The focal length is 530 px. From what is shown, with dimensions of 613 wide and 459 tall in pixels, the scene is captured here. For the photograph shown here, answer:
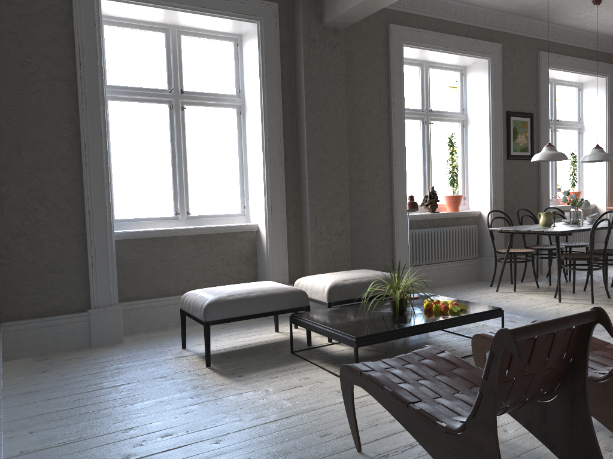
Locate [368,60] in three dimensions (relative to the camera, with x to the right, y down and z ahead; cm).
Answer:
(41, -179, 558)

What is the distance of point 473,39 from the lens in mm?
6338

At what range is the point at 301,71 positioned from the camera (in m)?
4.99

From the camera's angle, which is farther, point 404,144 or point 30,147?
point 404,144

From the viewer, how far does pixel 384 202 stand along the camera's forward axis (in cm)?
575

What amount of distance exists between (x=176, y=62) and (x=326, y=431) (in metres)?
3.71

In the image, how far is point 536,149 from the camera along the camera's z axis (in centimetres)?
706

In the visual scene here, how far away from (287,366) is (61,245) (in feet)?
6.64

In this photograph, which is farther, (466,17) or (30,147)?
(466,17)

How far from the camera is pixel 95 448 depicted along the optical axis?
2.47m

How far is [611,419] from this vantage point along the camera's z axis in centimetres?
224

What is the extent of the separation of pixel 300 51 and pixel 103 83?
1784 mm

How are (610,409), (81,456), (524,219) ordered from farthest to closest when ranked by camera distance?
(524,219), (81,456), (610,409)

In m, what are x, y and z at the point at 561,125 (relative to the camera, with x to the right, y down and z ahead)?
(3.47, -1.55, 7.92)

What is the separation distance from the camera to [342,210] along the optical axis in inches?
206

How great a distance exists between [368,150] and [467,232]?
1858 mm

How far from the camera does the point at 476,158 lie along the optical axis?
267 inches

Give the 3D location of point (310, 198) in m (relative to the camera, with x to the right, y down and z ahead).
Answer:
(-0.18, -0.29, 5.04)

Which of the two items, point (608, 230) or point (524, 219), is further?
point (524, 219)

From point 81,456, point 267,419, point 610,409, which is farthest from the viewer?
point 267,419

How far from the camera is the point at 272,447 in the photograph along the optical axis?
7.93 ft

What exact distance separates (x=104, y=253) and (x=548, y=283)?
16.4 feet

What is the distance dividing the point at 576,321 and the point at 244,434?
1.62m
